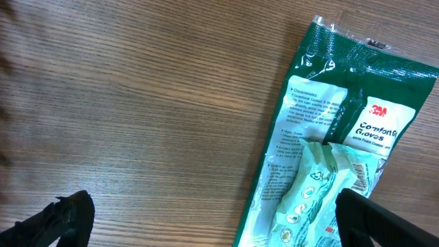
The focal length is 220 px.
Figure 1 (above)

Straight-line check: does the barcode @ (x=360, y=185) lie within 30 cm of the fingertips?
Yes.
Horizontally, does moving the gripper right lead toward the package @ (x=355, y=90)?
Yes.
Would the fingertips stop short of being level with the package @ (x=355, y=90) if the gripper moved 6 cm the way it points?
Yes.
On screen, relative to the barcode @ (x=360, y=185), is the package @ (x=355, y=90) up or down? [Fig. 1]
up
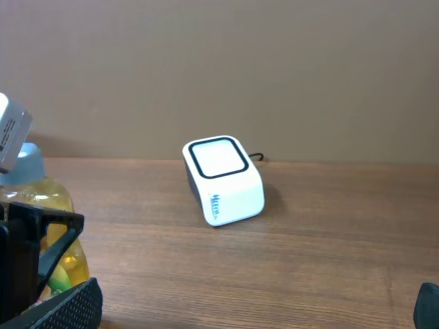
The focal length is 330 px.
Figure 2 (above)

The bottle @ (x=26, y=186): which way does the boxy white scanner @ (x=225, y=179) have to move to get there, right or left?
left
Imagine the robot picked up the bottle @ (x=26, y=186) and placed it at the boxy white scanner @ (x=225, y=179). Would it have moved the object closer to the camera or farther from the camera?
farther
